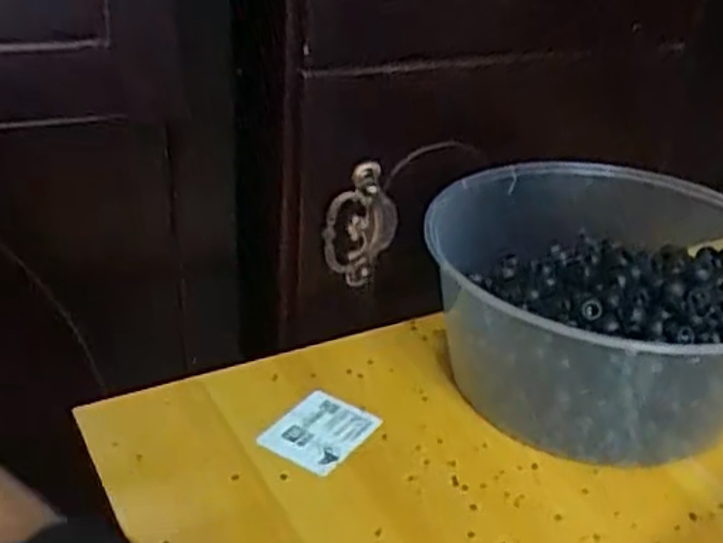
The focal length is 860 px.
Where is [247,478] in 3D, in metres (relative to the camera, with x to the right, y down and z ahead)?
(-0.061, 0.111, 0.463)

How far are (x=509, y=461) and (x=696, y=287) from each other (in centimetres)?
14.8

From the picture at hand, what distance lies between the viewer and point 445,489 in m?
0.46

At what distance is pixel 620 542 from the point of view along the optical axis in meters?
0.43

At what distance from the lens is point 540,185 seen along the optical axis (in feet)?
1.97

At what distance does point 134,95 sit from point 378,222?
0.585 ft

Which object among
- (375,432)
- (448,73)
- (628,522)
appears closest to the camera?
(628,522)

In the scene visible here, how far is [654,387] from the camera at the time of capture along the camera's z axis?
45.8 centimetres

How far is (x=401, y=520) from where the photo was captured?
0.44 meters

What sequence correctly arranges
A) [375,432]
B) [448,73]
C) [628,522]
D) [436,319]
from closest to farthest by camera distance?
[628,522] < [375,432] < [448,73] < [436,319]

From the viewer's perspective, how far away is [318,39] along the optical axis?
58.2 centimetres

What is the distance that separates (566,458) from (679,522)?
69 millimetres

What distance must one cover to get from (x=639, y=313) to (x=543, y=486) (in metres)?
0.11

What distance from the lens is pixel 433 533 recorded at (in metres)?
0.43

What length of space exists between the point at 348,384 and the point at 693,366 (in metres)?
0.21

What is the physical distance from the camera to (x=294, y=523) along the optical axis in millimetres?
444

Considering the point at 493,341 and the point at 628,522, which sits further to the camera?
the point at 493,341

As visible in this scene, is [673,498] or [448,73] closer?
[673,498]

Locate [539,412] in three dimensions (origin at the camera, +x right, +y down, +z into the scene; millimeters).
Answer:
(101, 81, 485)

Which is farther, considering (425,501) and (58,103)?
(58,103)

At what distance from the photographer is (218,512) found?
45.1cm

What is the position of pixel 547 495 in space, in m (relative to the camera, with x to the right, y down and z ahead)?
(0.101, 0.122, 0.462)

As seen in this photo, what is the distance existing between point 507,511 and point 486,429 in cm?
5.9
